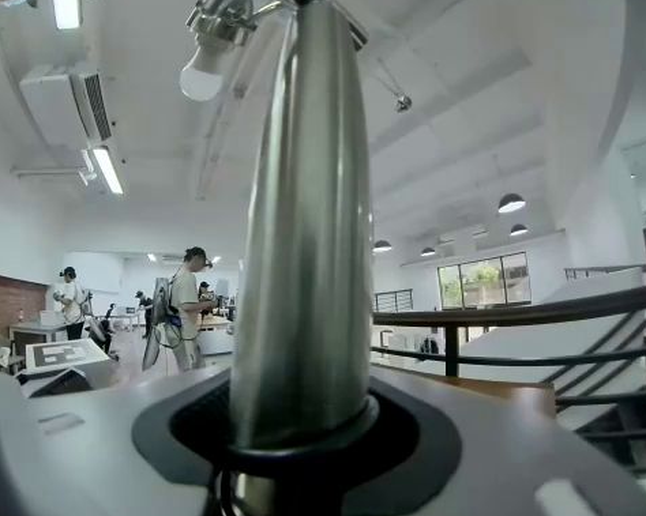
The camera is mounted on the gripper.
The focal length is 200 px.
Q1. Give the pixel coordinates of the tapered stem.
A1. [304, 219]

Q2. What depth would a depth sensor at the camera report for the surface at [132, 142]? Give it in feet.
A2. The surface at [132, 142] sits about 6.3 feet away.

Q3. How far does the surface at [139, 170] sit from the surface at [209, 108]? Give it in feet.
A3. I'd say 5.9 feet.

